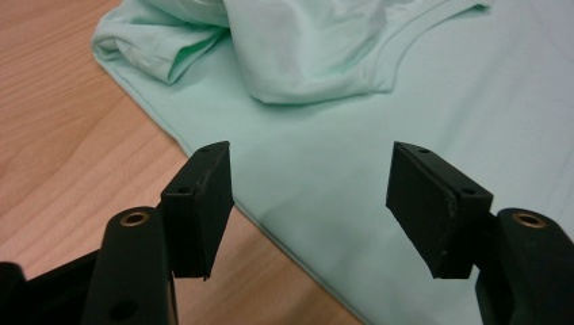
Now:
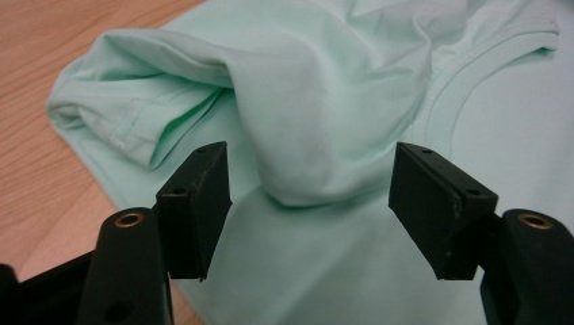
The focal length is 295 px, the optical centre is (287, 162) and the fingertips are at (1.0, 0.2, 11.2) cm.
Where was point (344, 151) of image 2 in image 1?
[312, 72]
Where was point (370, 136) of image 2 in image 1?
[331, 61]
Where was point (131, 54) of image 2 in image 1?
[153, 5]
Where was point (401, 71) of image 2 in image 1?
[357, 15]
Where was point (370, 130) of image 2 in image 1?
[331, 57]
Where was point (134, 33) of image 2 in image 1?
out of view
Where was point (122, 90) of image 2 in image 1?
[146, 29]
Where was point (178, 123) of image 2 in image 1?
[188, 52]
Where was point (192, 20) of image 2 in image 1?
out of view
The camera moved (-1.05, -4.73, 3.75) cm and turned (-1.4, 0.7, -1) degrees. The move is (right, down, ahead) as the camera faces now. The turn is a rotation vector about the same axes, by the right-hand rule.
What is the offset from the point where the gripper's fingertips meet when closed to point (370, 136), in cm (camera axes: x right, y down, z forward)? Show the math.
Match in image 1: (331, 61)
Lens distortion: small
Without the rotation = (331, 61) rotated by (1.4, -0.7, 1) degrees = (330, 54)
Shift in y = 54 − 136 = -82 px
Pixels from centre = 54 − 162 = -108 px
Depth = (focal length × move down − pixels from centre × move ahead) / shift = (295 × (-4.73) − (-108) × 3.75) / (-82) = (-1395.35 − (-405)) / (-82) = -990.35 / (-82) = 12.1 cm
Right of the camera = (x − centre x) × depth / focal length = (370 − 287) × 12.1 / 295 = 3.4 cm
Down from the camera = (y − centre y) × depth / focal length = (136 − 162) × 12.1 / 295 = -1.1 cm
From the fingertips = (right, down, depth) − fingertips = (3.4, -1.1, 12.1) − (1.0, 0.2, 11.2) = (2.4, -1.3, 0.9) cm
Between the fingers? maybe
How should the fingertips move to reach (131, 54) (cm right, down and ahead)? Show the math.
Match in image 1: (153, 5)
Lens distortion: small
Without the rotation = (153, 5) rotated by (1.4, -0.7, 1) degrees = (150, -8)
Shift in y = -8 − 54 = -62 px
Pixels from centre = -8 − 162 = -170 px
Depth = (focal length × move down − pixels from centre × move ahead) / shift = (295 × (-4.73) − (-170) × 3.75) / (-62) = (-1395.35 − (-637.5)) / (-62) = -757.85 / (-62) = 12.2 cm
Right of the camera = (x − centre x) × depth / focal length = (131 − 287) × 12.2 / 295 = -6.5 cm
Down from the camera = (y − centre y) × depth / focal length = (54 − 162) × 12.2 / 295 = -4.5 cm
From the fingertips = (right, down, depth) − fingertips = (-6.5, -4.5, 12.2) − (1.0, 0.2, 11.2) = (-7.5, -4.7, 1.0) cm
Between the fingers? no
